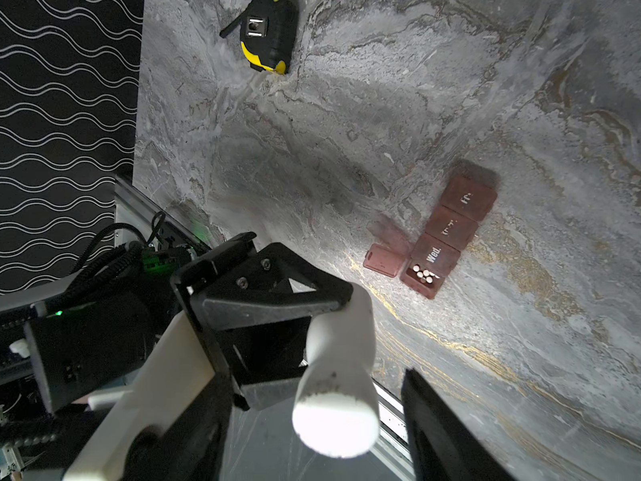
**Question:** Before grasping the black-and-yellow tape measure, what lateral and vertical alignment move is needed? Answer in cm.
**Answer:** left by 5.3 / up by 15.2

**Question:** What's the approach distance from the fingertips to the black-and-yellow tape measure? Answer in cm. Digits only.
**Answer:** 32.0

